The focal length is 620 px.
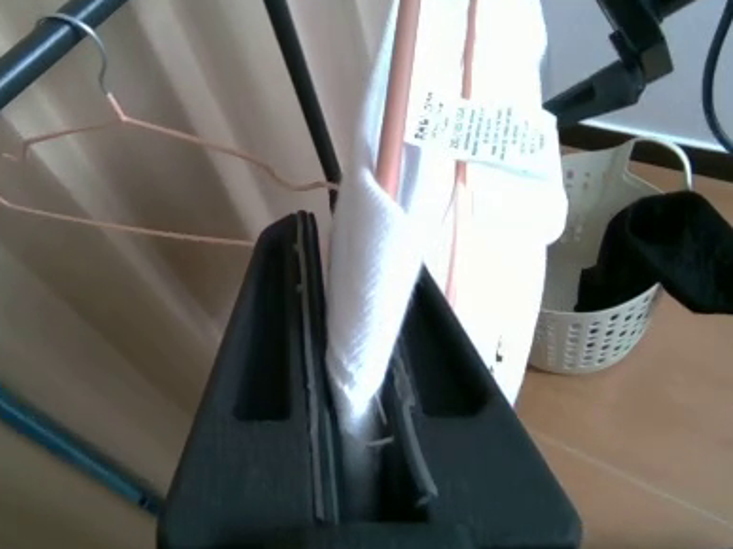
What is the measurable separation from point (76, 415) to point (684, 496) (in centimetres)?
111.9

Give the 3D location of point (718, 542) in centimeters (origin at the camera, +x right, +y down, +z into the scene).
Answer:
(62.6, 48.2, 120.3)

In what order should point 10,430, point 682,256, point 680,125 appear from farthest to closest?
point 680,125 → point 682,256 → point 10,430

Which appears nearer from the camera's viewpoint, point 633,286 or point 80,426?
point 80,426

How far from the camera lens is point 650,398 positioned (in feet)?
4.55

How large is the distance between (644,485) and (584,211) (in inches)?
22.93

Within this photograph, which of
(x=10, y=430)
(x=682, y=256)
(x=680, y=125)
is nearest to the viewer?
(x=10, y=430)

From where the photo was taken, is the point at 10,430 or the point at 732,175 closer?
the point at 10,430

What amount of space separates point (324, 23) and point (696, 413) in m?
1.08

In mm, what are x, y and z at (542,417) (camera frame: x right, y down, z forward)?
(376, 312, 1408)

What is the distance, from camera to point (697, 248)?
1167 mm

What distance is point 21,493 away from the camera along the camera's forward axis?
0.74 m

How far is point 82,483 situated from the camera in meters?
0.80

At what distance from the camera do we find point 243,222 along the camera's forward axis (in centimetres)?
94.3

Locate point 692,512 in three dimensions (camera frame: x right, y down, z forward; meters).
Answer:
(0.600, 0.444, 1.240)

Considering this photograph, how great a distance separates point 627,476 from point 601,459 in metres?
0.06

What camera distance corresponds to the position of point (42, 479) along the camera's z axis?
74.4 cm

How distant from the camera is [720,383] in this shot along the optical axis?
54.20 inches

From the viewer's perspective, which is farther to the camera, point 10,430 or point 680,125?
point 680,125

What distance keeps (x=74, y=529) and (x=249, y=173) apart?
1.901ft

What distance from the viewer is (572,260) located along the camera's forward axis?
1545mm

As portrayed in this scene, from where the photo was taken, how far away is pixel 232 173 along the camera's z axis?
0.87 meters

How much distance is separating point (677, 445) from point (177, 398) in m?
0.99
